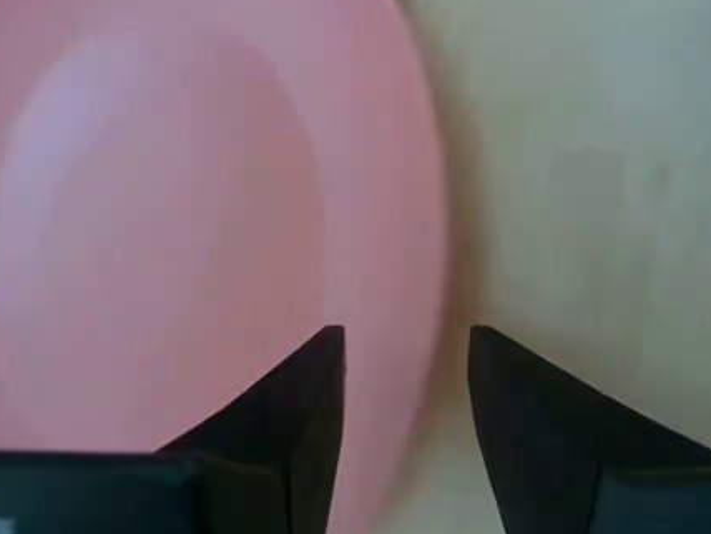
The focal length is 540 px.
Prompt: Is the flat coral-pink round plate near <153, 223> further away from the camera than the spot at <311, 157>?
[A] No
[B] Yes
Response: [B] Yes

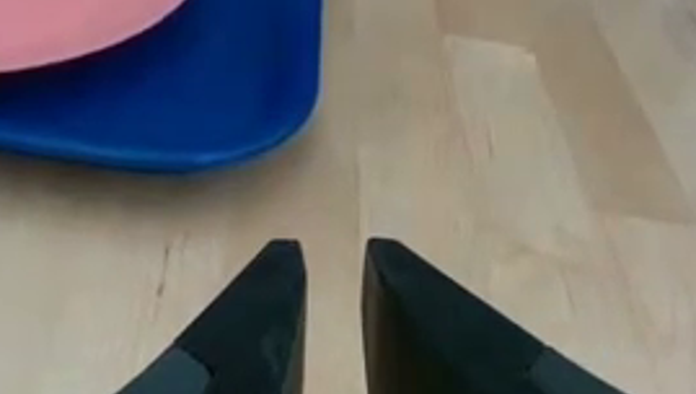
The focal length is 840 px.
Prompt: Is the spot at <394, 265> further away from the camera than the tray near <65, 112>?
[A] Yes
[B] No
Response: [B] No

